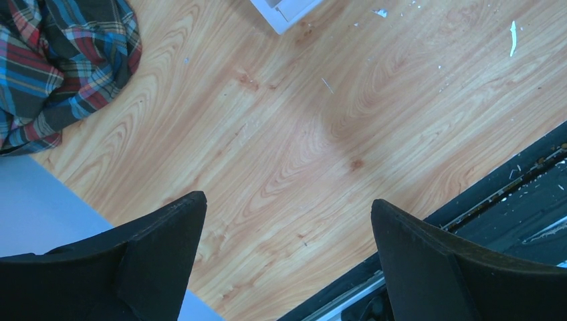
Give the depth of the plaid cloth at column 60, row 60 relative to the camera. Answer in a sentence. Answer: The camera sees the plaid cloth at column 60, row 60 at a depth of 36.4 cm.
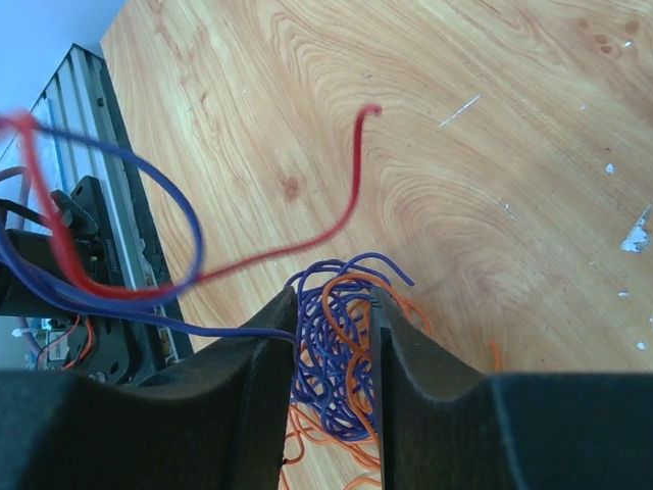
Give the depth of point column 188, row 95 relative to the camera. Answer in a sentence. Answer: The camera sees point column 188, row 95 at a depth of 35.0 cm.
